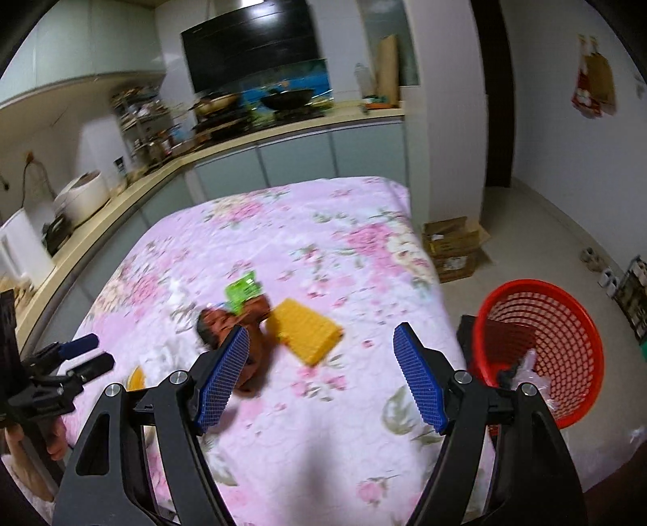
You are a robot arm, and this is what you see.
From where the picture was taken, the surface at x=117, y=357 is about 260 mm away.
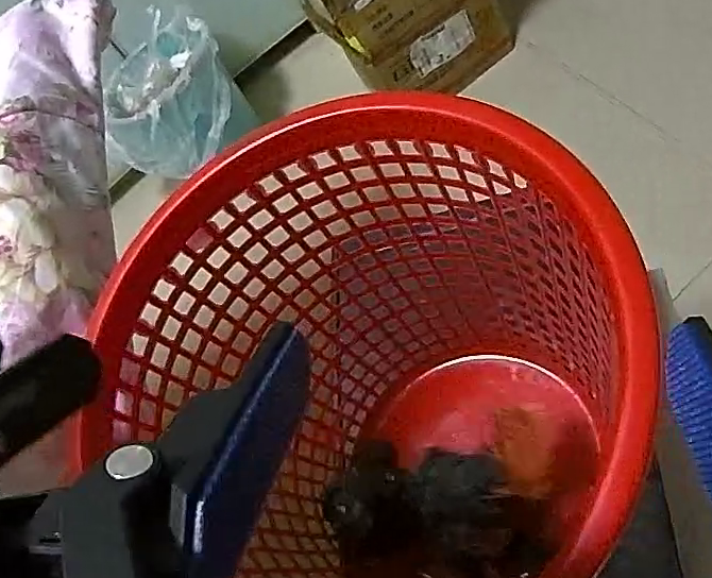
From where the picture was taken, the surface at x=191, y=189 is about 254 mm away.
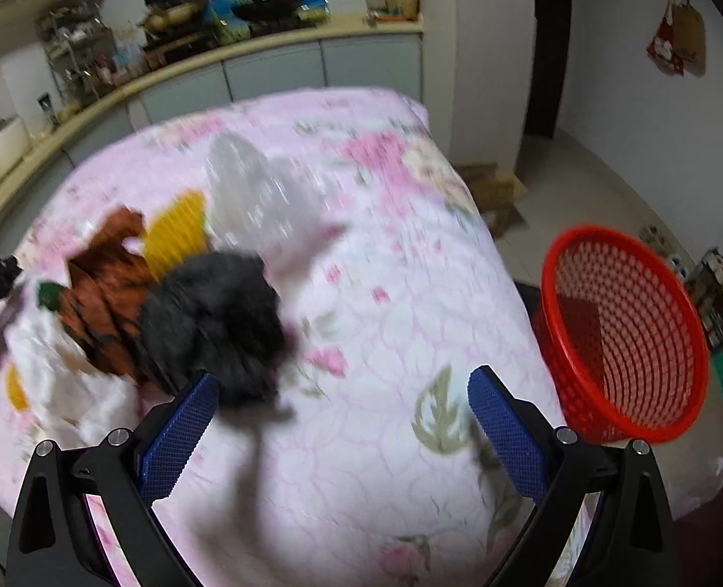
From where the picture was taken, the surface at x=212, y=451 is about 124 mm away.
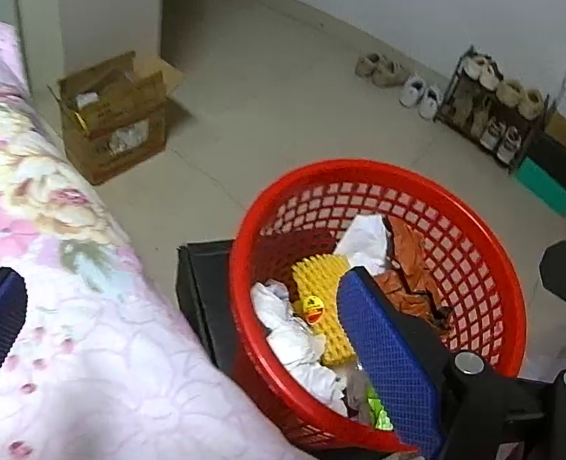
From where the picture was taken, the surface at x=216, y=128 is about 1329 mm away.
